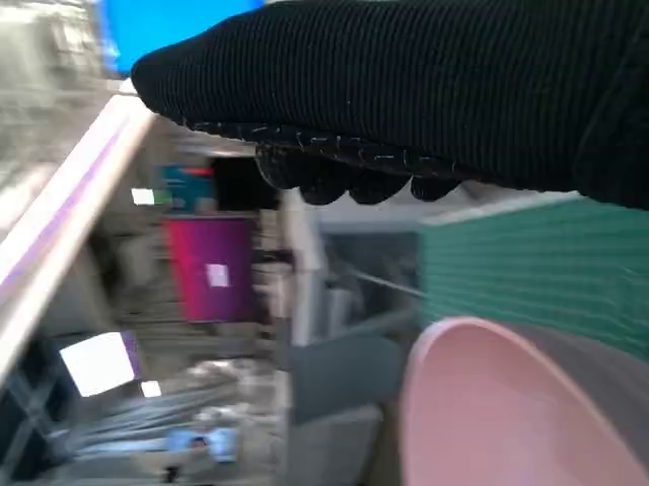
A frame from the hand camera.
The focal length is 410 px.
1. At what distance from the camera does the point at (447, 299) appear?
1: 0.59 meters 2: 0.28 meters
1
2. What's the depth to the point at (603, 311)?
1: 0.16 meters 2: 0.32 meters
2
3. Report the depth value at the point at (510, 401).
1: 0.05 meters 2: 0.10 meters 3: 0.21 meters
3
